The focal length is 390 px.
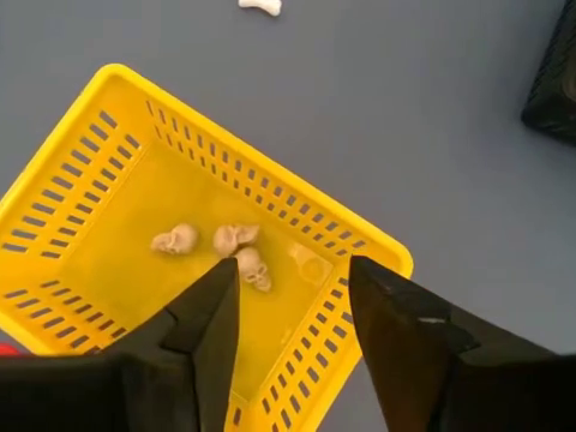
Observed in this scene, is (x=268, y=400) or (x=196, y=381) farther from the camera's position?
(x=268, y=400)

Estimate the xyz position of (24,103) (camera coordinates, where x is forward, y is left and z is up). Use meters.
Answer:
(0.211, 0.151, 0.065)

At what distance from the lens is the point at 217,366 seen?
7.6cm

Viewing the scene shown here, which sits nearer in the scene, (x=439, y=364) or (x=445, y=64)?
(x=439, y=364)

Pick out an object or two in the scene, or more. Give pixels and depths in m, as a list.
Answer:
- yellow basket (41, 228): 0.169 m

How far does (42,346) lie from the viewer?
141mm

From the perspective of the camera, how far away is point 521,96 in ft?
0.781

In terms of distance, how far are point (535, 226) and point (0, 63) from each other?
0.319 metres

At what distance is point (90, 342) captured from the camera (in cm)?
16.3

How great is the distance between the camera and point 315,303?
0.208m

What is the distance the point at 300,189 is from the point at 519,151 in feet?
0.486

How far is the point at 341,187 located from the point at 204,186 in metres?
0.075

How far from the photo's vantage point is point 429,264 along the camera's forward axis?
0.720 feet

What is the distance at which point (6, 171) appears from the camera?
205mm

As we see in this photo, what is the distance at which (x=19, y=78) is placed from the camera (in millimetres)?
213

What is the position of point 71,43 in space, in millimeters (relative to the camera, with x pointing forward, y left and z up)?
(219, 127, 101)

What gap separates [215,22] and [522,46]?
183 millimetres

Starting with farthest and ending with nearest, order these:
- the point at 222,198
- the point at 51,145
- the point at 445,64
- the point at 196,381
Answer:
the point at 445,64 > the point at 222,198 > the point at 51,145 > the point at 196,381
